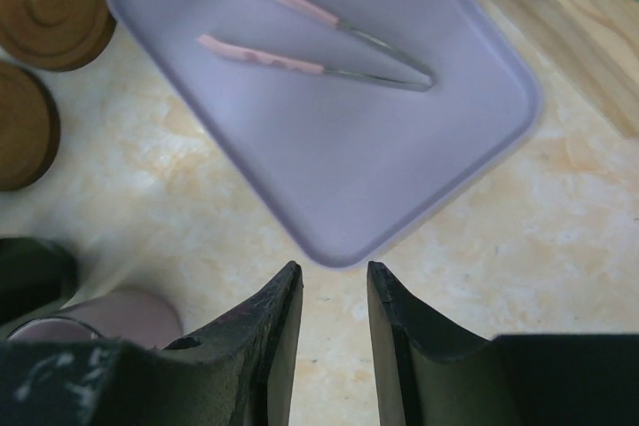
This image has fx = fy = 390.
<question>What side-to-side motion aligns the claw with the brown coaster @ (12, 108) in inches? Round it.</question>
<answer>left: 11in</answer>
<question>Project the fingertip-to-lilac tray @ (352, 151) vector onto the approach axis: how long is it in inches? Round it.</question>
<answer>6in</answer>
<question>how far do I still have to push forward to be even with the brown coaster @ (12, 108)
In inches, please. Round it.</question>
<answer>8in</answer>
